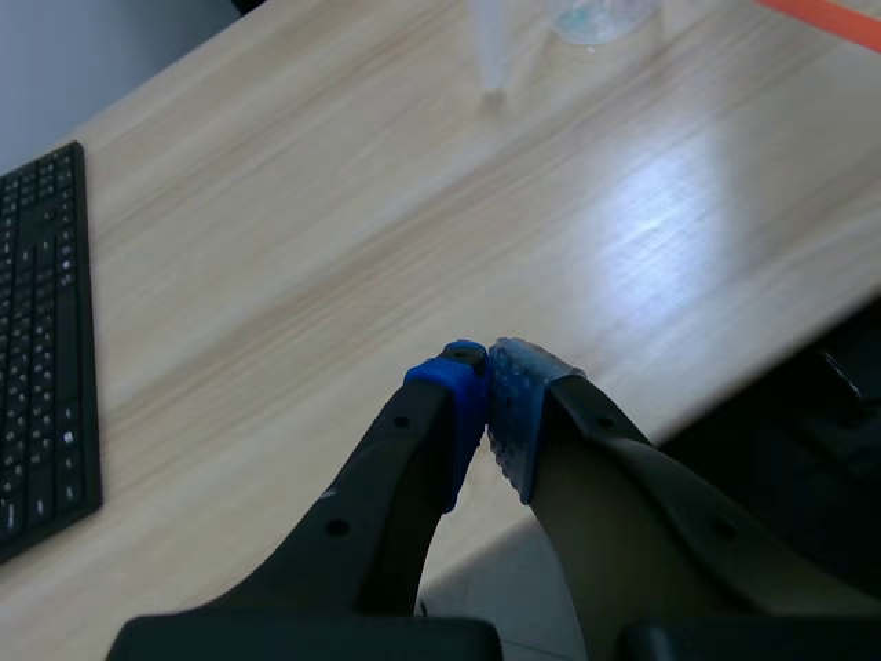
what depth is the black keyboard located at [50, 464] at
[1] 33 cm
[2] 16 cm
1
